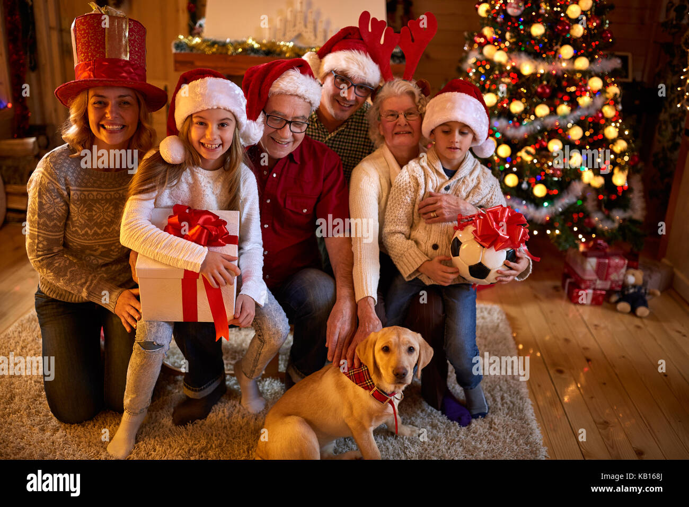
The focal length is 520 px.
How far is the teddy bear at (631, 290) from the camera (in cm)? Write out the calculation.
Opposite edges: (642, 271), (617, 311)
True size ≈ 25.8 cm
Size in pixels = √((642 − 617)² + (311 − 271)²) = 47 px
Depth = focal length × true size ÷ size in pixels = 520 × 25.8 ÷ 47 = 285.4 cm
